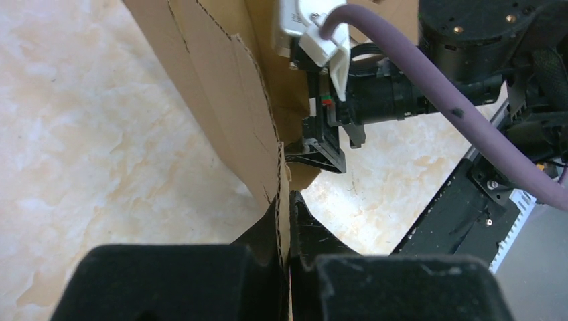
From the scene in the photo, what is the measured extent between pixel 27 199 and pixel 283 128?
0.261 m

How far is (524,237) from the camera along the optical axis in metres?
0.413

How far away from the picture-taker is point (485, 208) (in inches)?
15.88

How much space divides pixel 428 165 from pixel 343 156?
0.591ft

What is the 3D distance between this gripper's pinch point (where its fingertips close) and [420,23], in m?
0.119

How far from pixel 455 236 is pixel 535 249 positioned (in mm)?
139

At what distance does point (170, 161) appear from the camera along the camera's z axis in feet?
1.011

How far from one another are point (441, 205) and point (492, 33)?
298 mm

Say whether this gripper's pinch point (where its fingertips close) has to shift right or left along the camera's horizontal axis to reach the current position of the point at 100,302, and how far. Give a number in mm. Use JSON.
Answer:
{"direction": "left", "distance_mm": 20}

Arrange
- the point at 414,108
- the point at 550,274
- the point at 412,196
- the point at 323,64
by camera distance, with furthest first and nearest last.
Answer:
the point at 550,274 → the point at 412,196 → the point at 414,108 → the point at 323,64

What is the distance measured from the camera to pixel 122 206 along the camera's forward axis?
28.8 centimetres

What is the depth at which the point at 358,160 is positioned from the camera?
0.369 metres

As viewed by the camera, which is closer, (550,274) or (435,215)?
(435,215)

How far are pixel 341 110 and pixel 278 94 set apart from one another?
0.126 metres

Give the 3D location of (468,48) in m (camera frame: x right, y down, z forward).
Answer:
(0.094, -0.058, 0.149)

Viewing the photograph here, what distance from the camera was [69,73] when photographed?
296 mm

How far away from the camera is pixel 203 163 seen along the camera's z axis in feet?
1.040

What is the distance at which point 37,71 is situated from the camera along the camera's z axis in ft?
0.947

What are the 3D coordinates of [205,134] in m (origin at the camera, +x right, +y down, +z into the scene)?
(-0.091, -0.029, 0.317)

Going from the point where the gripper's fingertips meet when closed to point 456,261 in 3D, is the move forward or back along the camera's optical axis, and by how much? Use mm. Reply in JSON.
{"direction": "back", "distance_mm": 116}

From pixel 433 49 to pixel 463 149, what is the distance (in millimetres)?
312

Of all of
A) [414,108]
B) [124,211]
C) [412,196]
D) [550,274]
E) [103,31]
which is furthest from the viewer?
[550,274]

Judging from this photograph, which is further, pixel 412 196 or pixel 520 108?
pixel 412 196

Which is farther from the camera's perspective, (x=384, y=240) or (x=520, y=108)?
(x=384, y=240)

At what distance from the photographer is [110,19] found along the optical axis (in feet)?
1.040

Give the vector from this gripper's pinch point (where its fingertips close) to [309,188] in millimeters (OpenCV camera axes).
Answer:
(24, 14, 196)

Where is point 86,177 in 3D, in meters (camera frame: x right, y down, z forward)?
(-0.201, 0.017, 0.284)
